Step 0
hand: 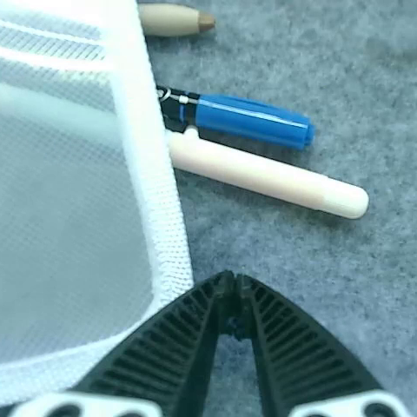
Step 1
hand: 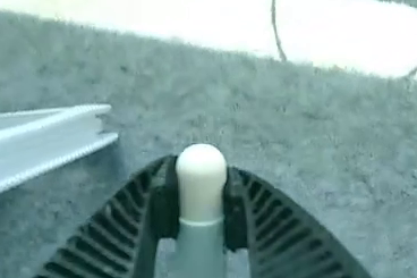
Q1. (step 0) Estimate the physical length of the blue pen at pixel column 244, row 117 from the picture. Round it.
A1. Around 0.05 m, longest side.

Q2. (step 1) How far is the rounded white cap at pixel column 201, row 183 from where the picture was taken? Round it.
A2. Close to 0.12 m.

